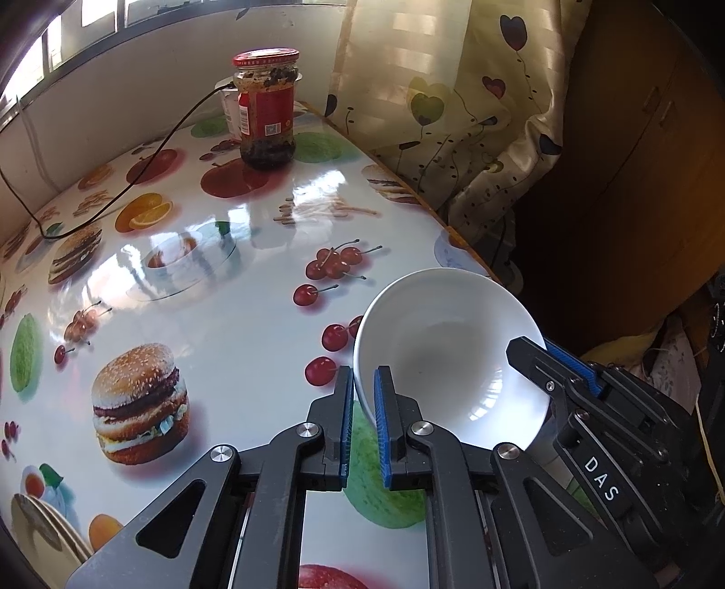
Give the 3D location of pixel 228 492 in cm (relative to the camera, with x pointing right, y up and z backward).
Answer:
(-3.3, -4.8, -5.2)

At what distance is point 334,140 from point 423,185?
16.2cm

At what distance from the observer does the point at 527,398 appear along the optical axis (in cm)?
12.9

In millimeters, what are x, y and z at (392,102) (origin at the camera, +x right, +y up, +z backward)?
(47, 296, -330)

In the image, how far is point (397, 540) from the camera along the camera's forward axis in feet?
0.41

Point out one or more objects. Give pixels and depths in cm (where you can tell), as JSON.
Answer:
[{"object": "glass jar", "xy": [267, 109]}, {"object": "black cable", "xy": [136, 181]}, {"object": "white bowl", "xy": [452, 345], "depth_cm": 15.5}, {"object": "table", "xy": [236, 317], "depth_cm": 18.4}]

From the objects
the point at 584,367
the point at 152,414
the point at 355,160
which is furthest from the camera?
the point at 355,160

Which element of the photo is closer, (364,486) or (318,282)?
(364,486)

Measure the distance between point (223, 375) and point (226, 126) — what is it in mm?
380

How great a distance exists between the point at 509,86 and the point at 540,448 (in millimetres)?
538

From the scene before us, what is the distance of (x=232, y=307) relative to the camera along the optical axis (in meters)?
0.19

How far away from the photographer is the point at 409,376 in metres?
0.15

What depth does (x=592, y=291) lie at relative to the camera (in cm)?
62.7

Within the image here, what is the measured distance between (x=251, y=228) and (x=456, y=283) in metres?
0.18

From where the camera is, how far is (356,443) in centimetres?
15.5

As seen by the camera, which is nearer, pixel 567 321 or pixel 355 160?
pixel 355 160

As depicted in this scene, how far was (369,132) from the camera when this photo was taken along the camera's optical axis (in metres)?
0.38

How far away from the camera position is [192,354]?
0.17 meters
